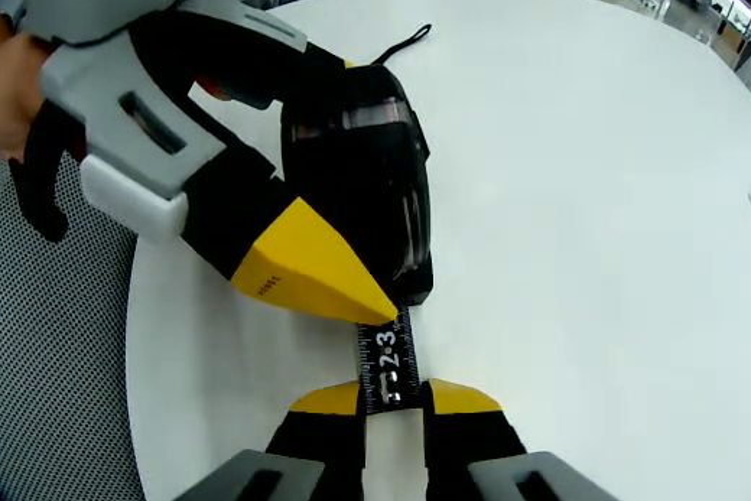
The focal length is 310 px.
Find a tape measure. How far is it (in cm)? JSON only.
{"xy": [390, 380], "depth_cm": 11.2}
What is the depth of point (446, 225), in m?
0.158
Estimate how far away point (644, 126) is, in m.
0.190
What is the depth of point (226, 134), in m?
0.070
